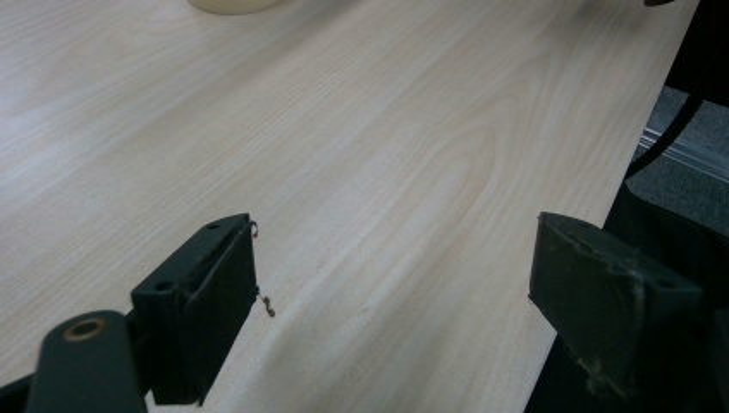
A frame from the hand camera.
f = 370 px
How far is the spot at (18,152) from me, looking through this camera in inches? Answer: approx. 6.2 in
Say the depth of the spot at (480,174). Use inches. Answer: approx. 6.5 in
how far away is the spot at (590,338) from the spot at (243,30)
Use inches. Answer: approx. 8.8 in
